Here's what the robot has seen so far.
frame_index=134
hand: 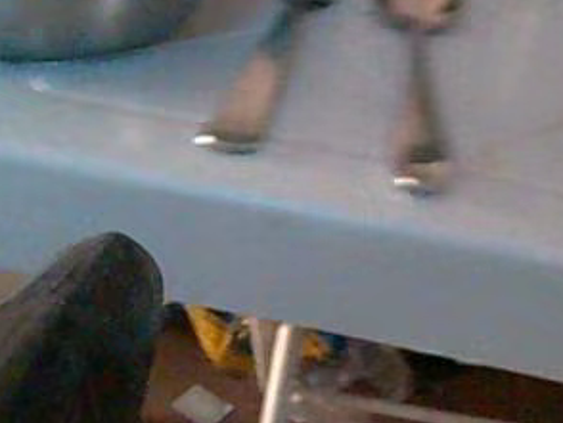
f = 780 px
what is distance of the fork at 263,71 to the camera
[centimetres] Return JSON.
{"estimate_cm": 24.3}
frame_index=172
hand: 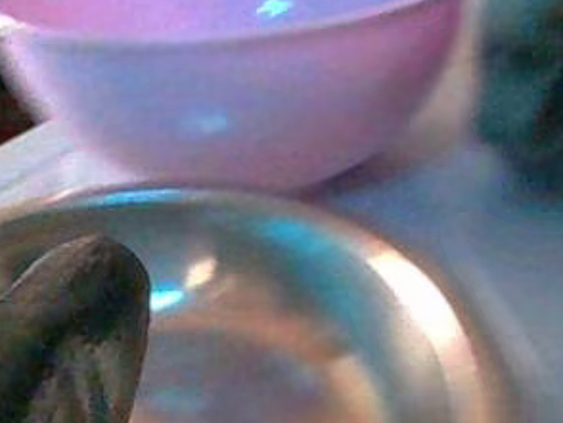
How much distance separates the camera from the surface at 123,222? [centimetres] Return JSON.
{"estimate_cm": 17.6}
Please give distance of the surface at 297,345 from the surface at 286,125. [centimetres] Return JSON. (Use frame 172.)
{"estimate_cm": 5.6}
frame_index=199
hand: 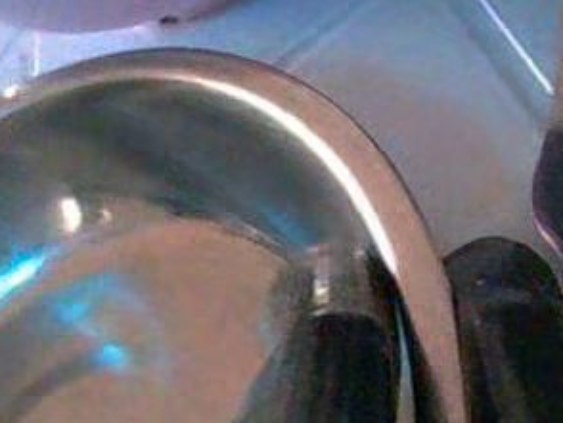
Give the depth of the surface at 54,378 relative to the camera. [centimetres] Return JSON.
{"estimate_cm": 15.5}
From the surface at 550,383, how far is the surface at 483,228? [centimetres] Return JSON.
{"estimate_cm": 4.9}
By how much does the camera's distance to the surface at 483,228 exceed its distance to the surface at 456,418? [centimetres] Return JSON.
{"estimate_cm": 4.1}
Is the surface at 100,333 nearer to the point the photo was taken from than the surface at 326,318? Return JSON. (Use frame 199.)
{"estimate": false}
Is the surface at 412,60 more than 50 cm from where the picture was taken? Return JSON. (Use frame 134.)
{"estimate": false}
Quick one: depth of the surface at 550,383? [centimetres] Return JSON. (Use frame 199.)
{"estimate_cm": 6.6}
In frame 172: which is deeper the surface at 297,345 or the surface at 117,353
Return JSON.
{"estimate": "surface at 297,345"}
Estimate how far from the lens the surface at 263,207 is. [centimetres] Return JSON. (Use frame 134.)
{"estimate_cm": 18.4}
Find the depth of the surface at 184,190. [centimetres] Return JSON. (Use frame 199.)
{"estimate_cm": 15.0}
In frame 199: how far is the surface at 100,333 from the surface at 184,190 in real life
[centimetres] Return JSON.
{"estimate_cm": 3.3}
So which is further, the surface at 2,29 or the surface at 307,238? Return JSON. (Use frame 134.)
{"estimate": "surface at 2,29"}
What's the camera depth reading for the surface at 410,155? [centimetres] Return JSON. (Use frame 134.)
{"estimate_cm": 20.0}
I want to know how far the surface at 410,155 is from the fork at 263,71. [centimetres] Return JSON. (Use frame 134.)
{"estimate_cm": 6.4}
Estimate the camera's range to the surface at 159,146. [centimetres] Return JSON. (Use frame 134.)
{"estimate_cm": 19.7}
